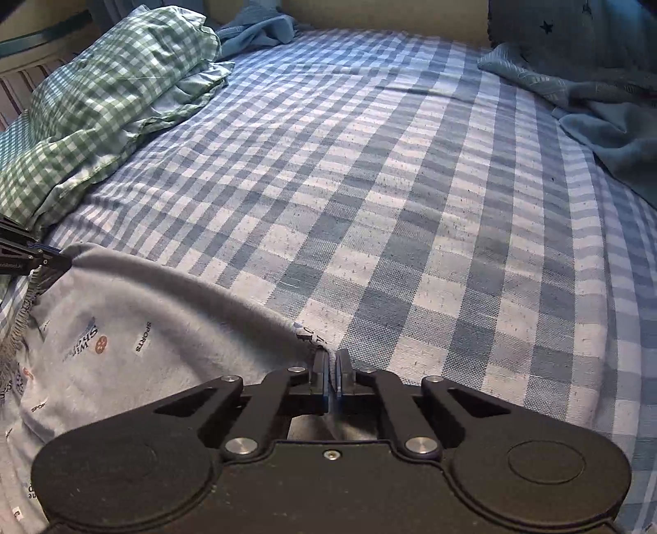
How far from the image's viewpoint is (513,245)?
21.5 cm

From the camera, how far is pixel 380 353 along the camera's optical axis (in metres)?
0.18

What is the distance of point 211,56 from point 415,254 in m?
0.50

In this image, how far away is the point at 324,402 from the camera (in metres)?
0.10

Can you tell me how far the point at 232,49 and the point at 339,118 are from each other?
1.520 feet

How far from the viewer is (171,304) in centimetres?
21.1

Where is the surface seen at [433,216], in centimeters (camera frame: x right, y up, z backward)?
(8.2, 5.5, -23.6)

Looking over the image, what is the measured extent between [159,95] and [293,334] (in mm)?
445

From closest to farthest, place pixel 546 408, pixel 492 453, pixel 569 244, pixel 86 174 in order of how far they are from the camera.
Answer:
pixel 492 453, pixel 546 408, pixel 569 244, pixel 86 174

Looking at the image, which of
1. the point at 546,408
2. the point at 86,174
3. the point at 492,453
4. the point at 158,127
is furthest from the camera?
the point at 158,127

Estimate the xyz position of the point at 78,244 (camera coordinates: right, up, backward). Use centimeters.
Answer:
(-29.1, 4.5, -26.0)

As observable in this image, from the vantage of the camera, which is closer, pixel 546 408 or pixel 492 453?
pixel 492 453

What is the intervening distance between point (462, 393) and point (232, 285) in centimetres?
18.4

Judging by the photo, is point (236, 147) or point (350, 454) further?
point (236, 147)

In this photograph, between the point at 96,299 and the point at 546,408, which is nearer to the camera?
the point at 546,408

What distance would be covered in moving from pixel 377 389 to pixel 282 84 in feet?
1.56

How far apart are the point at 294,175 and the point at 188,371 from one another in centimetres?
19.6

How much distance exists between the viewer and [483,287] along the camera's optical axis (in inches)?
7.87

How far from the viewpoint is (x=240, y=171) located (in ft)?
0.96

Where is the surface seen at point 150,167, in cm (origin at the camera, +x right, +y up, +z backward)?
(-23.2, 14.8, -32.3)

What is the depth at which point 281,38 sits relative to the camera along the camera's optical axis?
0.54 meters

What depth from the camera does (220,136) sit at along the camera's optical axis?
13.29 inches

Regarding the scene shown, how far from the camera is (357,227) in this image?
0.778 ft
